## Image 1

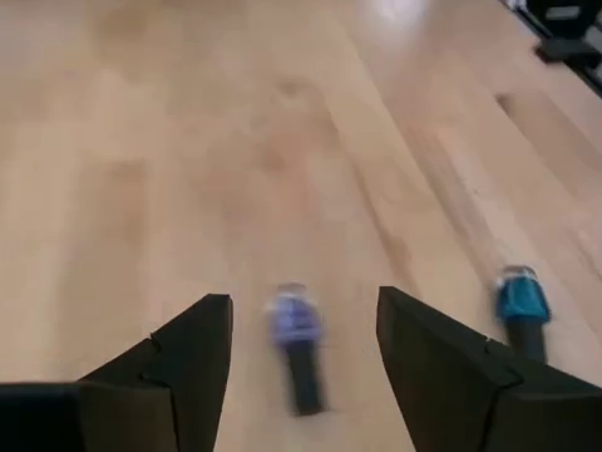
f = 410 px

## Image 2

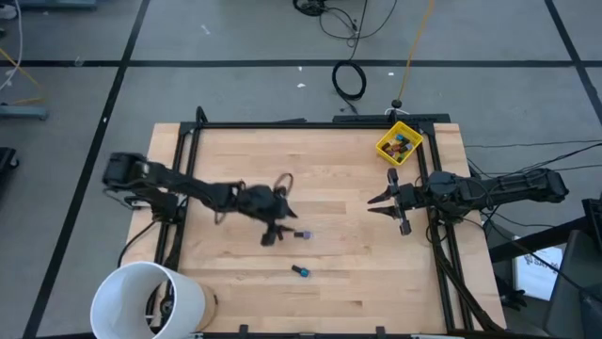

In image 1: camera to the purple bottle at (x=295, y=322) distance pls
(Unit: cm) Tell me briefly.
It's about 19.8cm away.
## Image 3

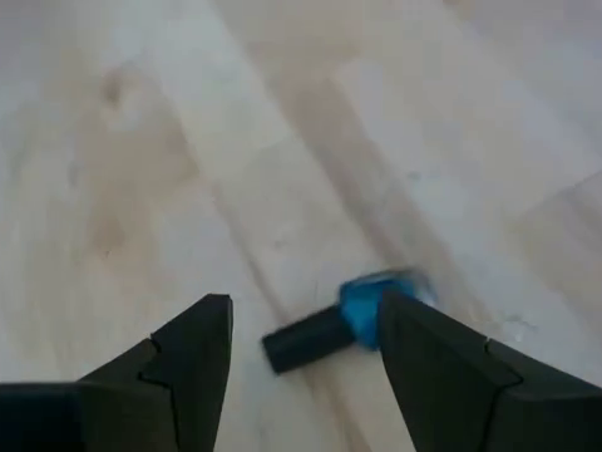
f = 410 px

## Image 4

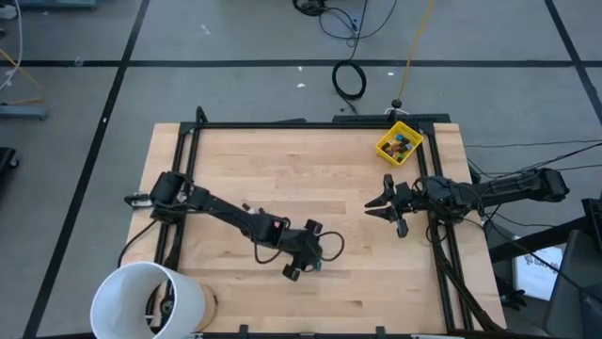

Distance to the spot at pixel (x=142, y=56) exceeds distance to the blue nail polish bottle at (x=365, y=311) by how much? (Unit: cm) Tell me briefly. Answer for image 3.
7.0cm, approximately.
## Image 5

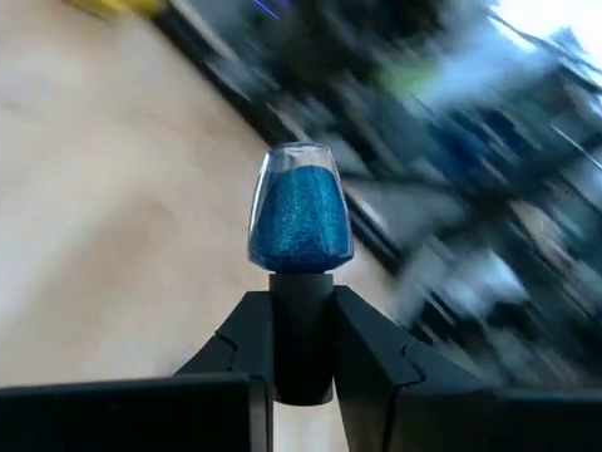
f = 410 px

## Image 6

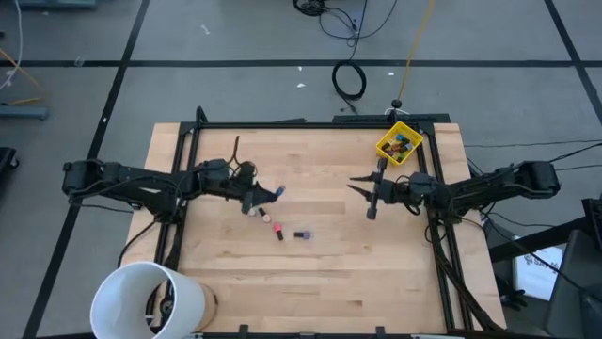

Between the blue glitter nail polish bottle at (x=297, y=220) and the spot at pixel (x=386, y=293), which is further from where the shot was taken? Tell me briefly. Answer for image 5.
the spot at pixel (x=386, y=293)
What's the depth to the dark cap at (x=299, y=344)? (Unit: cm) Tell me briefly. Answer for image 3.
It's about 14.7cm away.
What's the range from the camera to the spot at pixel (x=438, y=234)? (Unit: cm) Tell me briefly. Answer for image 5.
I'd estimate 71.8cm.
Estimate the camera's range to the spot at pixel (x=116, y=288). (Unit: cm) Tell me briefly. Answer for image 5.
Roughly 27.7cm from the viewpoint.
